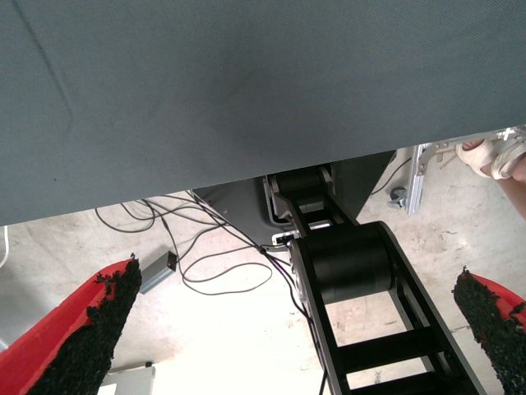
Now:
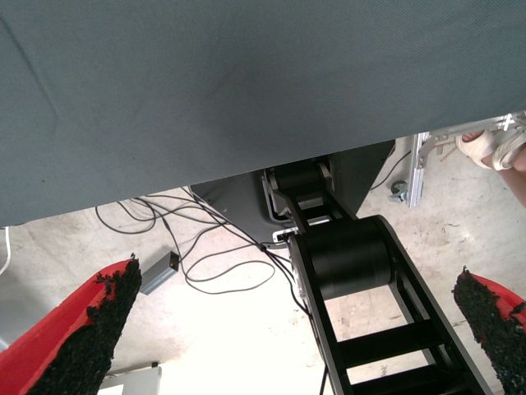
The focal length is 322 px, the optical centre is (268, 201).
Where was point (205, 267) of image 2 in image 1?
[202, 268]
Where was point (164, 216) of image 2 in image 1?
[163, 216]
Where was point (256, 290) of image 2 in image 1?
[252, 291]
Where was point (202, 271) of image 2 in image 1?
[199, 272]
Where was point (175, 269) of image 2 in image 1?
[172, 269]
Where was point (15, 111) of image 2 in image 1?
[31, 110]
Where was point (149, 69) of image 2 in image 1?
[167, 72]
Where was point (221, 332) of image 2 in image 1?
[216, 334]
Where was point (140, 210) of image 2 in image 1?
[139, 209]
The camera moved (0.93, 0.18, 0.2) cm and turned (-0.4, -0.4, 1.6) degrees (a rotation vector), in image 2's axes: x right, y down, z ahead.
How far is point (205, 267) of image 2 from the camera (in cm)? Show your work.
Match in image 1: (202, 268)
Lens distortion: small
Corrected for the turn = (202, 268) rotated by (0.4, 0.4, -1.6) degrees = (206, 267)
Disparity in x = 206 - 205 = 1 px, too small to triangulate
Depth by eye ≈ 157.4 cm
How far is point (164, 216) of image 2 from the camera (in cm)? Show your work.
Match in image 1: (163, 216)
Lens distortion: small
Corrected for the turn = (163, 216) rotated by (0.4, 0.4, -1.6) degrees = (166, 217)
Disparity in x = 166 - 164 = 2 px, too small to triangulate
Depth by eye ≈ 135.2 cm
